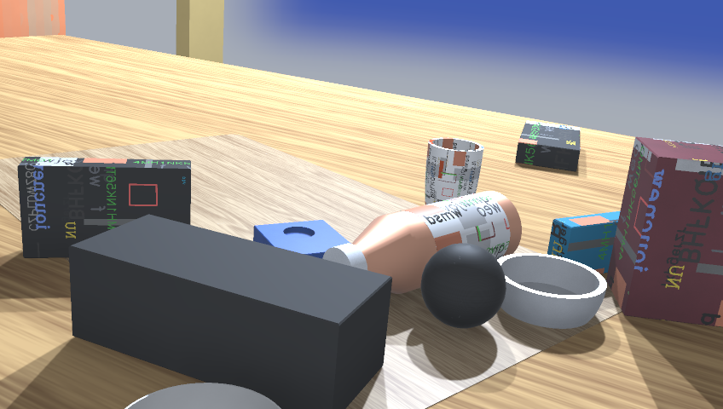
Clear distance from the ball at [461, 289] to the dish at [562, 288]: 0.9cm
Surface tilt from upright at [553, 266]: 5 degrees
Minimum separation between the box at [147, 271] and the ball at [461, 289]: 5.2cm
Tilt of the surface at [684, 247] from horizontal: 90 degrees
